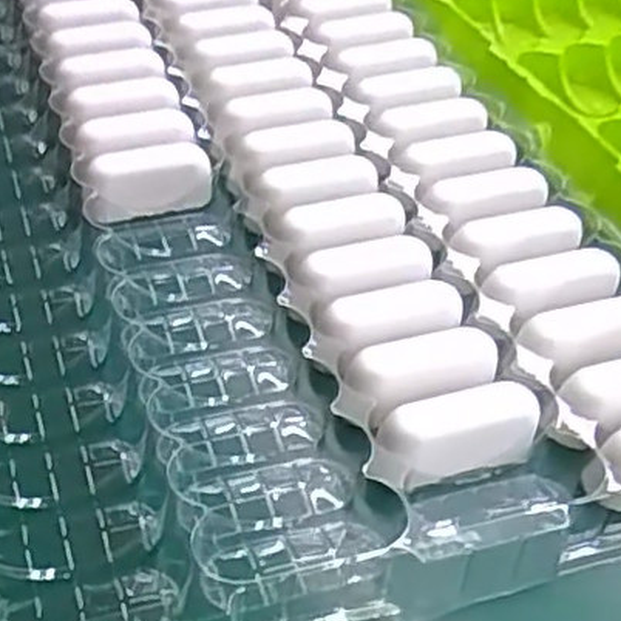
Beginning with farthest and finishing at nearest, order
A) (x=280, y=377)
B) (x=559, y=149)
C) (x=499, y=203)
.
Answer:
(x=559, y=149) > (x=499, y=203) > (x=280, y=377)

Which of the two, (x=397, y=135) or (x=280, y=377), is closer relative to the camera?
(x=280, y=377)

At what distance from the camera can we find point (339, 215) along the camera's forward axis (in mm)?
413

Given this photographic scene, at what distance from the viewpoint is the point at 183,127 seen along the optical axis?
0.456 metres

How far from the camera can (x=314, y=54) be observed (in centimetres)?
50.9

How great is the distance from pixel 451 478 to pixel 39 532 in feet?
0.508

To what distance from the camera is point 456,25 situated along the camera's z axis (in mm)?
566

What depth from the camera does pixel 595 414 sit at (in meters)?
0.348

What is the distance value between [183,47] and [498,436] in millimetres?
291

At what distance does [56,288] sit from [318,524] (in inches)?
6.49

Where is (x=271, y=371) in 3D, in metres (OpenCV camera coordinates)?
(-0.017, 0.026, 0.378)

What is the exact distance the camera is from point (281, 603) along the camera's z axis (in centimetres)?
29.7

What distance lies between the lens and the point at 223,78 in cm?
49.3

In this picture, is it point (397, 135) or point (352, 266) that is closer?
point (352, 266)

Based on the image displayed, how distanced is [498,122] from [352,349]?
192 mm

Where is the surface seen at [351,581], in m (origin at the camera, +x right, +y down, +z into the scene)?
(0.014, 0.093, 0.302)

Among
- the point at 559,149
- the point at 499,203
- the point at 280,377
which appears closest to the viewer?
the point at 280,377

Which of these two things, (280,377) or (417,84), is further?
(417,84)

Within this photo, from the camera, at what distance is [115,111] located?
456 millimetres

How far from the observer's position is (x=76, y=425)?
0.342 m

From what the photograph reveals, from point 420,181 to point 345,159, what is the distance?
37 millimetres

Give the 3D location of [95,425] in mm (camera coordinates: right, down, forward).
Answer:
(-85, 45, 343)

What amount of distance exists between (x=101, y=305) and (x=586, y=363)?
7.94 inches
